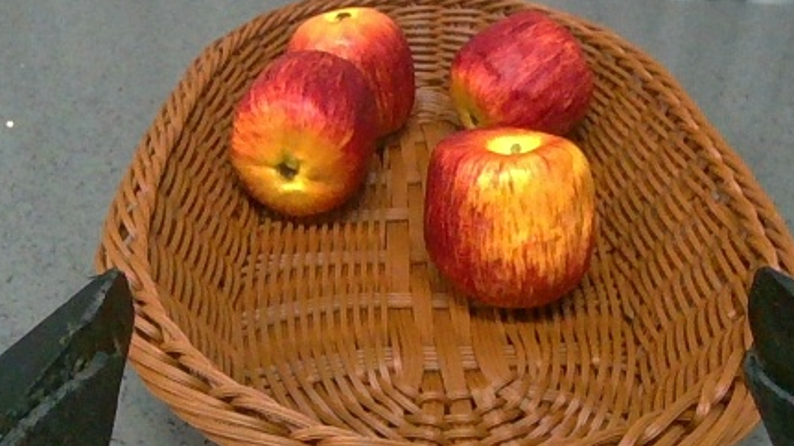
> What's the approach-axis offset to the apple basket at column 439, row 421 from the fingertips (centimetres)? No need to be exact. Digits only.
9
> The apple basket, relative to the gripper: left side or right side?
right
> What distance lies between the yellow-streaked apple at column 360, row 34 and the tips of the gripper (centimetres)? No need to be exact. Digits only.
28
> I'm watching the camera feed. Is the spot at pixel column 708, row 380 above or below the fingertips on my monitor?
below
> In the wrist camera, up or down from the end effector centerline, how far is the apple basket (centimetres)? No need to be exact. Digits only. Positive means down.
14
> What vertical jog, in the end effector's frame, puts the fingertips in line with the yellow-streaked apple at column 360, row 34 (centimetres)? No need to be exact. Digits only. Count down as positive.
8
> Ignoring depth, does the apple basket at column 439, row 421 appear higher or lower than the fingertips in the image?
lower
